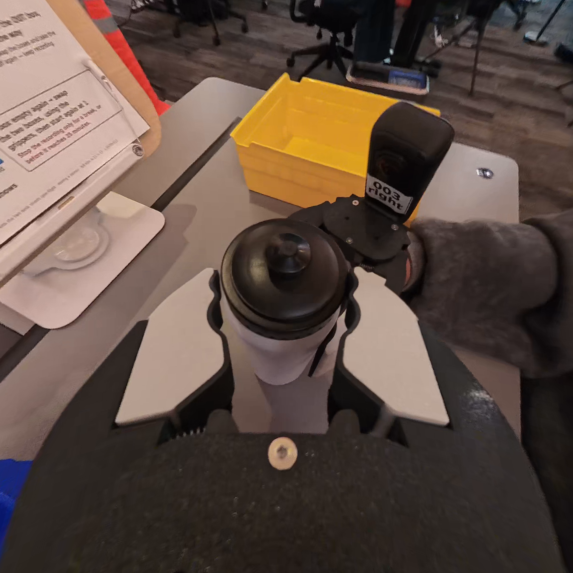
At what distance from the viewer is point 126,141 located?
283 mm

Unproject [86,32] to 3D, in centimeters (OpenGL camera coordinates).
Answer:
(-21.0, 26.7, -25.3)

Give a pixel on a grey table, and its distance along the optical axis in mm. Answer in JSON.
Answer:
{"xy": [206, 194], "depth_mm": 434}

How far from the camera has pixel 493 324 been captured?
1.055ft

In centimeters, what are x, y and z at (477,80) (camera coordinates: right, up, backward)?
(163.7, 176.2, -205.6)

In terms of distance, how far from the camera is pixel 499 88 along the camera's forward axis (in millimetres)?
2003

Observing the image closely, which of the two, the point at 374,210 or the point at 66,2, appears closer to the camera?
the point at 374,210

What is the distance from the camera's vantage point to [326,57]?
5.880ft

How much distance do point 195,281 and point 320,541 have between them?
9.6 cm

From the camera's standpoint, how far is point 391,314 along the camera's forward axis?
0.09m

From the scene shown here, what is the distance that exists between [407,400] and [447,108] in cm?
256.4

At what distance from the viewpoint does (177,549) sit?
38 millimetres

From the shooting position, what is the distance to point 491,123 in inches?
69.52

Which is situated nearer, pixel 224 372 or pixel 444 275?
pixel 224 372

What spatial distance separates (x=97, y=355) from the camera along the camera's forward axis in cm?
30.1

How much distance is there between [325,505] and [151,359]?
60 millimetres

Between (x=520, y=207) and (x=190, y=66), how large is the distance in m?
2.60

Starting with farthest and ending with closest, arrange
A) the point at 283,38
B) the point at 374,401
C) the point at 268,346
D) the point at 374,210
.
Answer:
the point at 283,38
the point at 374,210
the point at 268,346
the point at 374,401
